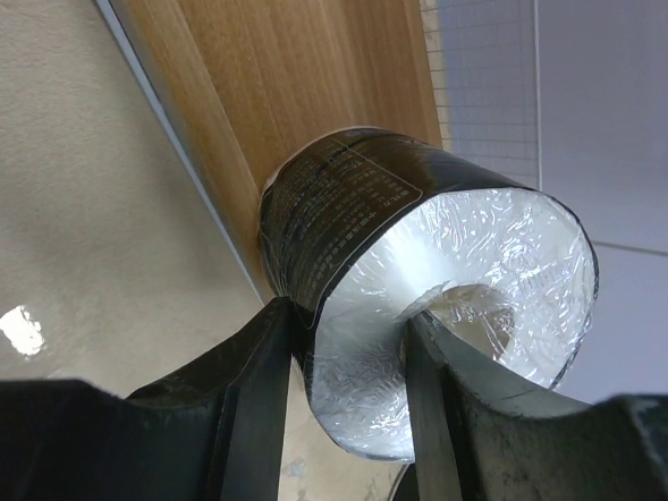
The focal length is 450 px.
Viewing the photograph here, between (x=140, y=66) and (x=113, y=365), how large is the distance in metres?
0.118

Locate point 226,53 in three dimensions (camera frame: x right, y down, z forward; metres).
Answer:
(-0.044, -0.081, 0.183)

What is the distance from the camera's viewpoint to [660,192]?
0.291m

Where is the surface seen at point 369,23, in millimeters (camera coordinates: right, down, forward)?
(20, -127, 248)

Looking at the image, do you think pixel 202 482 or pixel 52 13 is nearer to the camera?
pixel 202 482

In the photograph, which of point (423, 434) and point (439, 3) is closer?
point (423, 434)

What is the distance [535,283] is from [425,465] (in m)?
0.066

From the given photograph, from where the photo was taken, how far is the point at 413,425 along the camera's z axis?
0.118 meters

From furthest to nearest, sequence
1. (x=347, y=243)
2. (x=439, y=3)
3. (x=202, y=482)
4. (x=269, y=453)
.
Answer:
1. (x=439, y=3)
2. (x=347, y=243)
3. (x=269, y=453)
4. (x=202, y=482)

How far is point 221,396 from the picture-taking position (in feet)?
0.224

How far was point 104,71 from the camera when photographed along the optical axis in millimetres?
161

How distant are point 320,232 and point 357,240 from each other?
0.021 metres

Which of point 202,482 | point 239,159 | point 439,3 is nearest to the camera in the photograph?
point 202,482

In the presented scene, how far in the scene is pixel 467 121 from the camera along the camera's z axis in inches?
13.24

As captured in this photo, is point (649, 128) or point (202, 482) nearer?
point (202, 482)

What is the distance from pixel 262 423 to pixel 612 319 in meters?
0.393

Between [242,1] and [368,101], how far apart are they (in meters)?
0.096

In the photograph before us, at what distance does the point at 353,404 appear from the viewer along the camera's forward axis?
0.131 meters

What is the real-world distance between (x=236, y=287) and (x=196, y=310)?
2.4 cm

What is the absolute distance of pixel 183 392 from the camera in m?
0.069

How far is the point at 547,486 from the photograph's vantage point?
0.046m

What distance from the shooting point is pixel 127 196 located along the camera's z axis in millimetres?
176

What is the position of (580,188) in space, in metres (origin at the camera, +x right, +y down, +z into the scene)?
(0.183, -0.046, 0.323)
